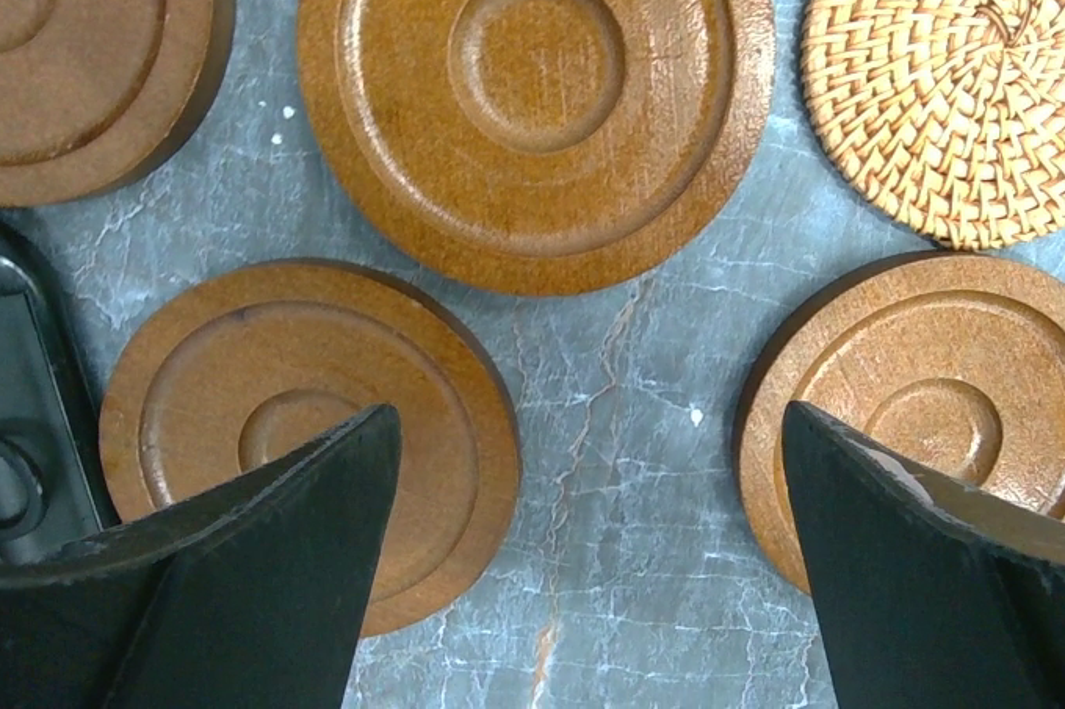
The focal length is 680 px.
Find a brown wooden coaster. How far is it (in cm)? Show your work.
Location: (537, 91)
Edges: (314, 125), (763, 125)
Apparent size = 763 − 314 = 449 px
True size ≈ 10.5 cm
Depth = focal length × true size ÷ apparent size = 680 × 10.5 ÷ 449 = 15.9 cm
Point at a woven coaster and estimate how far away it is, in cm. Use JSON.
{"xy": [998, 68], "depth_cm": 16.3}
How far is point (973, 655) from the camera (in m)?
0.07
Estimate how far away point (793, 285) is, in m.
0.18
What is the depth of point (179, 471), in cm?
18.0
